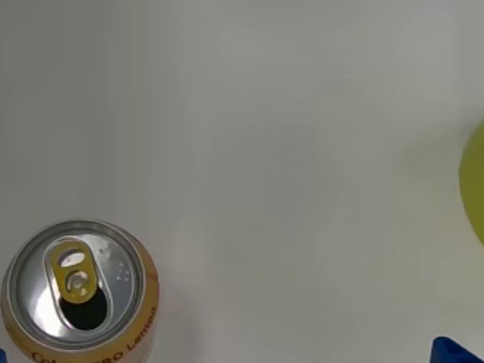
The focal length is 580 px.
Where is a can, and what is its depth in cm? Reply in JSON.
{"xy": [67, 297], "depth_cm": 23.1}
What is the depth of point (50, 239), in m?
0.24
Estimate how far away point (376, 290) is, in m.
0.39
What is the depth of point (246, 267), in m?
0.38
